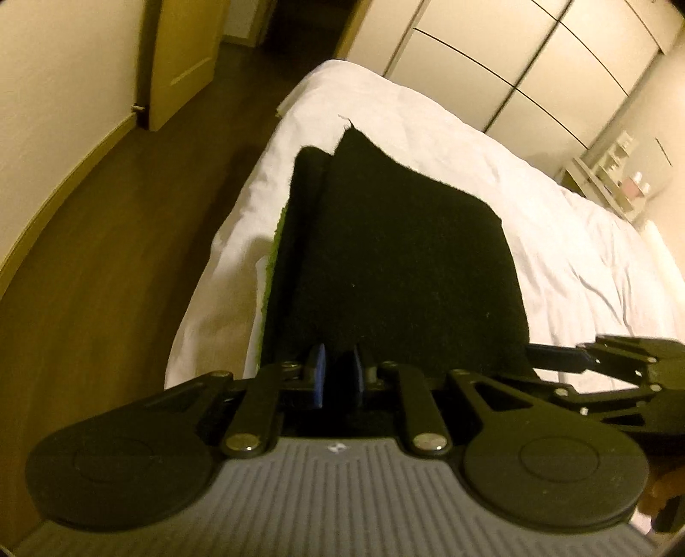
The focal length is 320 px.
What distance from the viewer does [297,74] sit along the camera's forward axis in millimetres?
2134

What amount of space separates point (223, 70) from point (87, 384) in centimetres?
214.1

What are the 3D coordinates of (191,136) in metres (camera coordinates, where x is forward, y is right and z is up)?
(1.297, -0.703, 0.652)

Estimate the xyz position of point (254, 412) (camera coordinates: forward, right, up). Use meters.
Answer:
(0.069, -0.020, -0.033)

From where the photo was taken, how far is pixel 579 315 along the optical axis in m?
0.623

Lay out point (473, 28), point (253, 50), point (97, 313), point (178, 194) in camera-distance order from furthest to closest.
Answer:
point (253, 50) → point (473, 28) → point (178, 194) → point (97, 313)

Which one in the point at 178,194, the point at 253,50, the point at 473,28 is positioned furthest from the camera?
the point at 253,50

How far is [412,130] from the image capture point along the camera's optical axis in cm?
74.3

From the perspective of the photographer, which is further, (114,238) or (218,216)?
(218,216)

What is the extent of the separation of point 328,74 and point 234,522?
0.999 meters

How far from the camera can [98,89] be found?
0.781 metres

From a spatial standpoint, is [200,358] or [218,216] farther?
[218,216]

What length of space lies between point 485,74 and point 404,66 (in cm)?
54.3

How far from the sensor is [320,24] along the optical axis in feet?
7.630

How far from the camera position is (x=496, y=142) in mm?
1088

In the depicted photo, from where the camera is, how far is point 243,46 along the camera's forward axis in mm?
2297

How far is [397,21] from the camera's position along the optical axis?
4.631 feet

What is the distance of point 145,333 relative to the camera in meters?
0.772

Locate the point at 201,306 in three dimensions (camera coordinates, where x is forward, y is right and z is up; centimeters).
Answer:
(30.7, -14.2, -3.4)

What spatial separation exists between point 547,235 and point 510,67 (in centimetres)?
153.1

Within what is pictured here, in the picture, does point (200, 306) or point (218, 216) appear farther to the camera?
point (218, 216)

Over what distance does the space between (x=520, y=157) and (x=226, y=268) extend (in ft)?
7.885

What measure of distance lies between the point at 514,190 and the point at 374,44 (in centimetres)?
136.9
